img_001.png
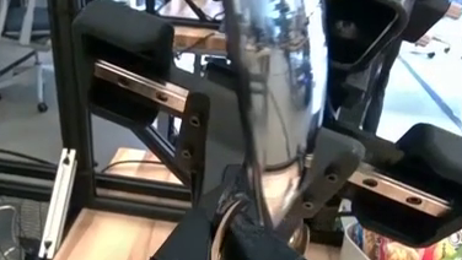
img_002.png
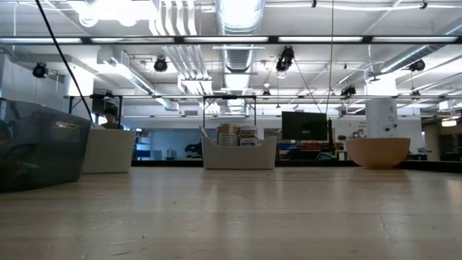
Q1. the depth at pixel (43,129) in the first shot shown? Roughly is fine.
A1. approximately 244 centimeters

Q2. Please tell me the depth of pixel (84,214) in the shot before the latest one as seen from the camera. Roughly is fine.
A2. approximately 58 centimeters

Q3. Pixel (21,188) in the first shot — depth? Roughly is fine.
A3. approximately 60 centimeters

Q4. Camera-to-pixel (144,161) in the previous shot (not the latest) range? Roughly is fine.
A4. approximately 72 centimeters

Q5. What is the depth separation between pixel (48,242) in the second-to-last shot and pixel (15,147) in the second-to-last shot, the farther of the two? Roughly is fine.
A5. approximately 171 centimeters

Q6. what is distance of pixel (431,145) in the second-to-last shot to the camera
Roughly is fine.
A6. approximately 16 centimeters

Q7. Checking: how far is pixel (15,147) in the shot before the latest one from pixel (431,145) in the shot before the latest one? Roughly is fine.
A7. approximately 246 centimeters

